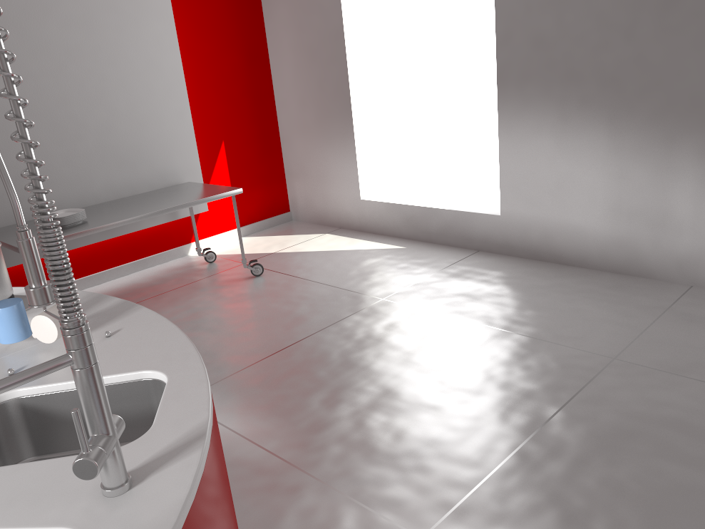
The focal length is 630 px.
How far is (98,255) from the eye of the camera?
4.96 metres

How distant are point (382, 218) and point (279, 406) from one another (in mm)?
2747

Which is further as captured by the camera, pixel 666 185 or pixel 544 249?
pixel 544 249

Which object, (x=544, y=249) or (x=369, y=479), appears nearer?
(x=369, y=479)

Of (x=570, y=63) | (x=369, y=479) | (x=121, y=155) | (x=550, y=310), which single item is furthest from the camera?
(x=121, y=155)

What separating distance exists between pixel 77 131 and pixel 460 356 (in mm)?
3068

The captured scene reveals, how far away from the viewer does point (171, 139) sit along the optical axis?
4921mm

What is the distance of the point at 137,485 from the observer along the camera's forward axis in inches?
41.7

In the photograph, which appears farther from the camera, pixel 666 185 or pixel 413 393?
pixel 666 185

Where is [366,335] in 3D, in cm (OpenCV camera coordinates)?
(8, 40, 359)

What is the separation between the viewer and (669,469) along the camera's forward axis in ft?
7.44

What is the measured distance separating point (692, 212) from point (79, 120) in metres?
4.00

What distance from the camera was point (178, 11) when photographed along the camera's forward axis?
5.12 m

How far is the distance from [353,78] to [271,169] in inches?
50.4

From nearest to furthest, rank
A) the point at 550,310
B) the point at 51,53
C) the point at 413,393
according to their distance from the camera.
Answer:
the point at 413,393 → the point at 550,310 → the point at 51,53

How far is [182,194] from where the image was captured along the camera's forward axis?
4.56 meters

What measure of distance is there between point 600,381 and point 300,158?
379 centimetres

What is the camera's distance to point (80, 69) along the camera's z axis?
4.36 metres

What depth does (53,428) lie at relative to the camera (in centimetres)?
148

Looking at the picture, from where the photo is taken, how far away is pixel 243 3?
554 centimetres

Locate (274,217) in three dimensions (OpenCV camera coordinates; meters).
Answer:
(-0.75, -0.45, 6.14)

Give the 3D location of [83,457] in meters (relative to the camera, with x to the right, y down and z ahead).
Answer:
(-0.40, 0.29, 0.95)

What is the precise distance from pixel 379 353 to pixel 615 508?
58.4 inches
